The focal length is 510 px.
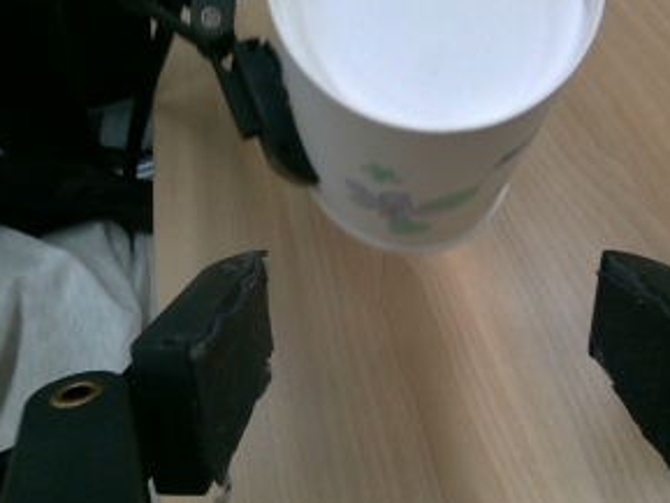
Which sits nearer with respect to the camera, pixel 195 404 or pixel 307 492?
pixel 195 404

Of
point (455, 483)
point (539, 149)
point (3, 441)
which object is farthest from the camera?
point (539, 149)

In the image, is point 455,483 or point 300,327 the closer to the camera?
point 455,483

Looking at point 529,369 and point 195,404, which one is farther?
point 529,369

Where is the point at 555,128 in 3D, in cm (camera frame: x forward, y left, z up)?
(27.3, -12.4, 6.9)

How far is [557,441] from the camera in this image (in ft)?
0.622

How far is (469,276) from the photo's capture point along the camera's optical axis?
0.781ft

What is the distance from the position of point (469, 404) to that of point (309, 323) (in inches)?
3.35

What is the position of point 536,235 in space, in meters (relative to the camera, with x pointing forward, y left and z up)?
(0.241, -0.100, 0.008)

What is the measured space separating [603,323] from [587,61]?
0.263m

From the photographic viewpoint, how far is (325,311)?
24.9 centimetres

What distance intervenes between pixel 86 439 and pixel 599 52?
336 mm

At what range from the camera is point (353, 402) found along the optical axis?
8.70 inches

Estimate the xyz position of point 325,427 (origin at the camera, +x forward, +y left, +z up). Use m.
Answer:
(0.218, 0.004, -0.076)

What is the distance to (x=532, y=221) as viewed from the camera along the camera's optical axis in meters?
0.245

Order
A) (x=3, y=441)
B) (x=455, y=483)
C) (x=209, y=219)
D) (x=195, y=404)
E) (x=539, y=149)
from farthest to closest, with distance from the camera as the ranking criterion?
1. (x=209, y=219)
2. (x=539, y=149)
3. (x=3, y=441)
4. (x=455, y=483)
5. (x=195, y=404)

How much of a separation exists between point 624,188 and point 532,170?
4.7 cm

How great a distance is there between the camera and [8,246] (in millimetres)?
283

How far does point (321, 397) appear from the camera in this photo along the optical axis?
226 mm

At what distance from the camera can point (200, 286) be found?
0.088 metres

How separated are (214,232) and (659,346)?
0.252 m

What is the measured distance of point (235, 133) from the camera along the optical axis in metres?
0.337

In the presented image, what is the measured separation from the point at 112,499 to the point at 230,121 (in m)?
0.315
